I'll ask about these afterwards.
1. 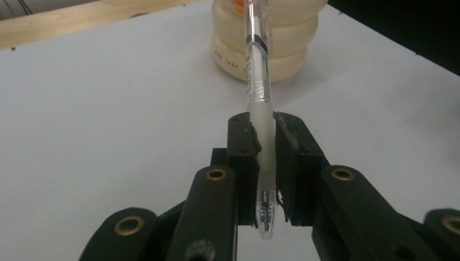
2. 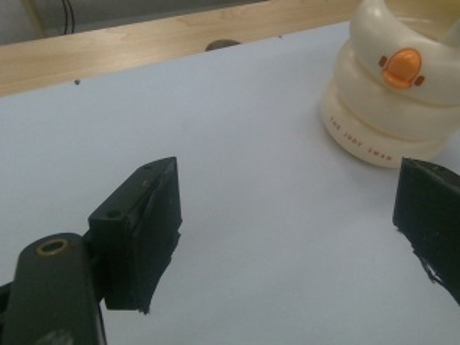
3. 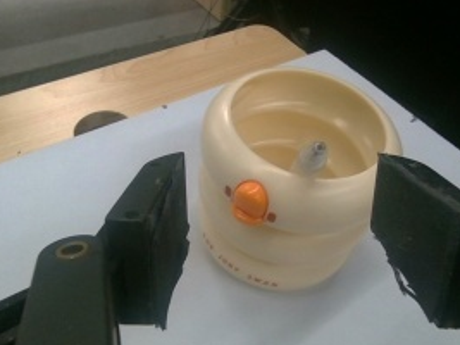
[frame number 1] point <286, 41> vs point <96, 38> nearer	point <286, 41>
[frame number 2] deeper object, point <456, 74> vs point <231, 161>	point <231, 161>
